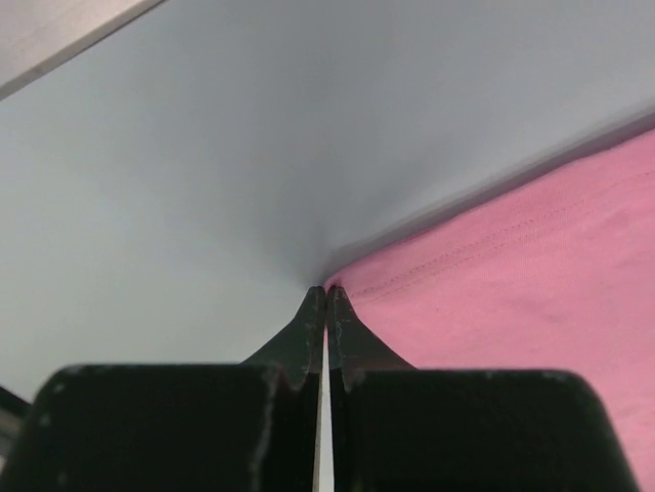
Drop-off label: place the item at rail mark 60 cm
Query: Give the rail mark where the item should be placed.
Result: 60 cm
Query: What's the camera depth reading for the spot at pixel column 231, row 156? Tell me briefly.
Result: The range from the camera to the spot at pixel column 231, row 156 is 12 cm.
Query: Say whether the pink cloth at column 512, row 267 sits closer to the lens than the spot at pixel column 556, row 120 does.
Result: Nope.
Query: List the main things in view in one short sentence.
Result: A pink cloth, a black two-fingered gripper, a plain grey surface and a pale strip in the top left corner are in view.
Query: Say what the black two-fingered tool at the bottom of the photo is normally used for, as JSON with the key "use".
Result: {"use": "grasping and holding objects"}
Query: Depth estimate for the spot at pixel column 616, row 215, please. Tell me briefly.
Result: The spot at pixel column 616, row 215 is at a depth of 15 cm.
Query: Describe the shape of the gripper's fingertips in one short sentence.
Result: They taper to narrow points that meet in the middle.
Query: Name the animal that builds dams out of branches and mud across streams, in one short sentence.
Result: The beaver builds dams from branches and mud.
